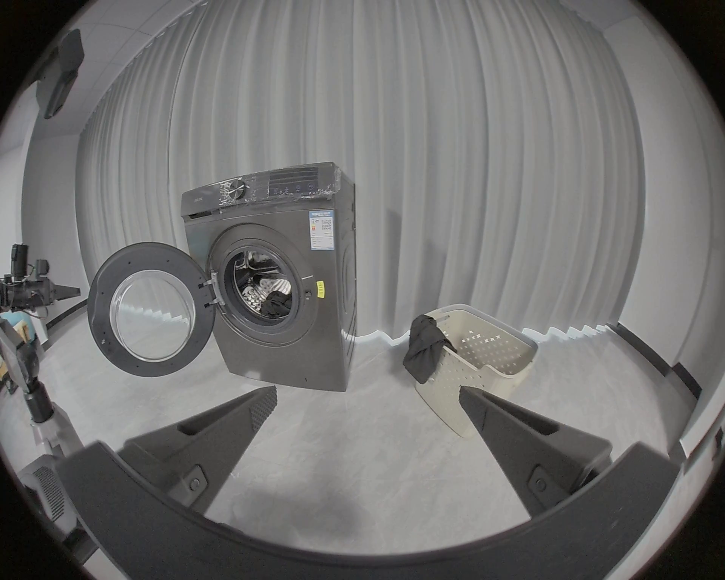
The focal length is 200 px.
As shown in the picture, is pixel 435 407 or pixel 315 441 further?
pixel 435 407

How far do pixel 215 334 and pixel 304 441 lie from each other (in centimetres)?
58.5

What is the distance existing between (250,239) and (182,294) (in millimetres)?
312

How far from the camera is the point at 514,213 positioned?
80.0 cm

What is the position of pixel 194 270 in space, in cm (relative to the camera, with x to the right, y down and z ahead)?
(-58.4, -6.5, 54.4)

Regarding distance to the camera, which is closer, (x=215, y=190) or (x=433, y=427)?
(x=215, y=190)

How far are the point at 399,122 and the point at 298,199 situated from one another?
637mm

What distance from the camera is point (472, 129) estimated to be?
2.214ft

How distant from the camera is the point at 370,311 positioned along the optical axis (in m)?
1.110

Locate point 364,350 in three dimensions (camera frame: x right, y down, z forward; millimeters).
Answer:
(7, 338, 1052)

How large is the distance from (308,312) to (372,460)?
0.539 m

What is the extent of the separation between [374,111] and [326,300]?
2.883 ft

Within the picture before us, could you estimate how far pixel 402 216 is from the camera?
33.65 inches

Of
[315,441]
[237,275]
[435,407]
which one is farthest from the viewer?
[237,275]

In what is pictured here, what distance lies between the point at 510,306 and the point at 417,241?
0.678 m

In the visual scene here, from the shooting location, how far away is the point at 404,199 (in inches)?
32.41

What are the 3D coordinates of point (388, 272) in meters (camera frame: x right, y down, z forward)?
(0.132, -0.093, 1.021)

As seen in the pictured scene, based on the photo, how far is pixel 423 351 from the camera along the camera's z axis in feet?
2.008

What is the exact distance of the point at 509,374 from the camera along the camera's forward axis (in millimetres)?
589

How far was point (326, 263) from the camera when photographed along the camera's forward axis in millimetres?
561

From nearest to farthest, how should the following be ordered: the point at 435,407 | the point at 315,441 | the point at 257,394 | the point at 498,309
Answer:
the point at 257,394, the point at 315,441, the point at 435,407, the point at 498,309

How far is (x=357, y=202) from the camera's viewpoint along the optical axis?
85.5 centimetres
